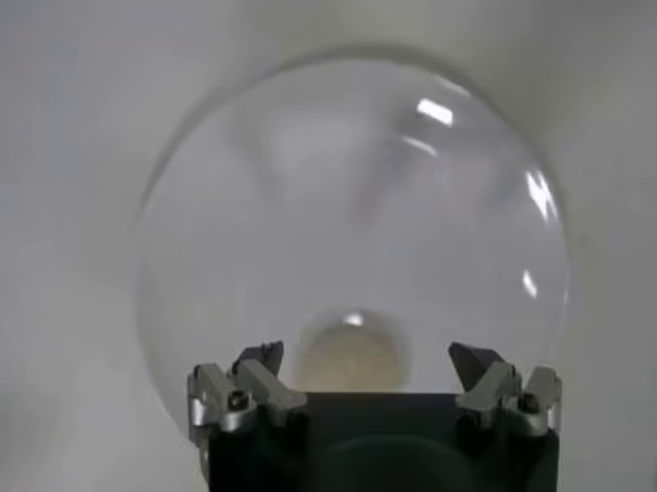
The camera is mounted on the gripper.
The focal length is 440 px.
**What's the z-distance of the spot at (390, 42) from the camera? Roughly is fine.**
32 cm, roughly.

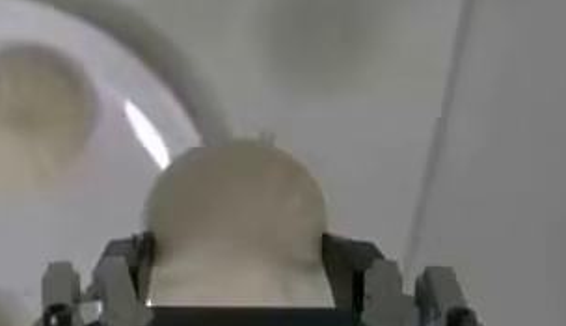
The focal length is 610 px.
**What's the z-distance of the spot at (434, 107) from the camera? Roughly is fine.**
50 cm, roughly.

